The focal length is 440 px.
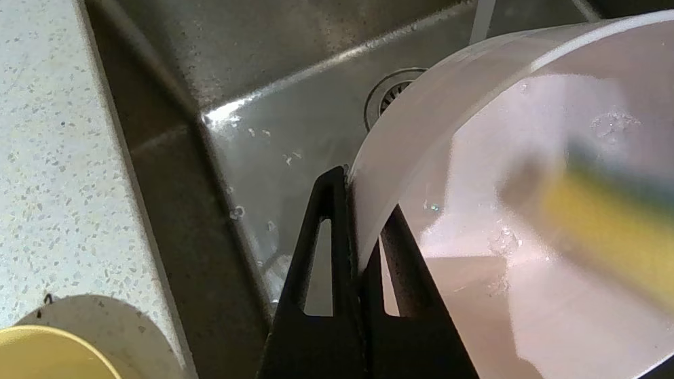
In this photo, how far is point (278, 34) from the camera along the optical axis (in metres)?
0.472

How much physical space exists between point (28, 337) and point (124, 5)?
290mm

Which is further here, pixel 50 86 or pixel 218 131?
pixel 218 131

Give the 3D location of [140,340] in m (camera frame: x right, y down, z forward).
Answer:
(-0.103, 0.080, 0.222)

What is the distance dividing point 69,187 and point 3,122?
0.075 metres

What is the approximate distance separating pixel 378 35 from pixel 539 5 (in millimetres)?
188

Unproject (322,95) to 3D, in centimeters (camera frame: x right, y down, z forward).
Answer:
(-1.9, -11.3, 53.3)

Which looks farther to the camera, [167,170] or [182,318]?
[167,170]

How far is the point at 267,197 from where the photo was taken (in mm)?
493

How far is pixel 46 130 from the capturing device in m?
0.273

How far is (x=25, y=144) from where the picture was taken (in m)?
0.270

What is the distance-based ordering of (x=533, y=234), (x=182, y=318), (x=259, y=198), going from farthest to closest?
1. (x=259, y=198)
2. (x=182, y=318)
3. (x=533, y=234)

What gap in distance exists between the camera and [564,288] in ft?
0.577

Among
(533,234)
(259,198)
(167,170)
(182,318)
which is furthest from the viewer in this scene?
(259,198)

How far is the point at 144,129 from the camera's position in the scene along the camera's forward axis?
0.330 metres

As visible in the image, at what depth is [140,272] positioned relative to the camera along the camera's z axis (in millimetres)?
236

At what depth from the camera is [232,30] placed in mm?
439

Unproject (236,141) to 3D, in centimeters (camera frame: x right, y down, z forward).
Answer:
(-11.9, -5.7, 51.5)

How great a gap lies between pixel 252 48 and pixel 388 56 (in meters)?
0.170

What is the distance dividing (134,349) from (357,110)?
1.231 ft

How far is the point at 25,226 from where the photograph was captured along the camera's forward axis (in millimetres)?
249

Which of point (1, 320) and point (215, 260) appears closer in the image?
point (1, 320)

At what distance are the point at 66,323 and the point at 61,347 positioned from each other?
3.8 centimetres
